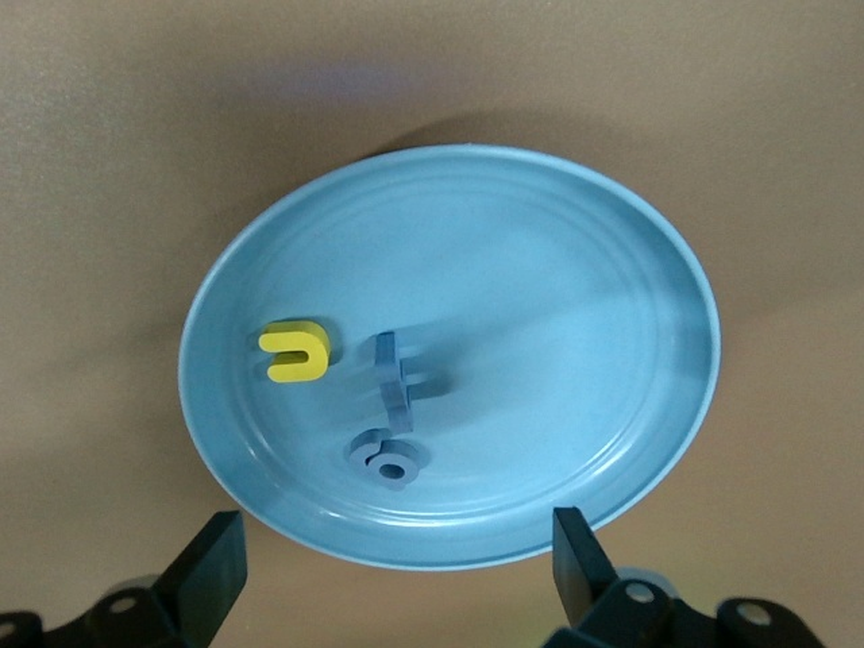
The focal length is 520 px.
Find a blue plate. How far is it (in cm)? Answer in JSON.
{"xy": [582, 390], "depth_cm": 21.9}
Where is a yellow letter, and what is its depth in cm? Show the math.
Pixel: (297, 351)
Endpoints: (294, 320), (294, 382)
Apparent span = 382 − 320 = 62 px
Real span ≈ 2.5 cm
Distance from the camera = focal length × real span / apparent span = 520 × 2.5 / 62 = 21.0 cm
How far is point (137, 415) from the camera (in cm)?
22.3
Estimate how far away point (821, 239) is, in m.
0.19
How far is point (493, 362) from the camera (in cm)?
21.1
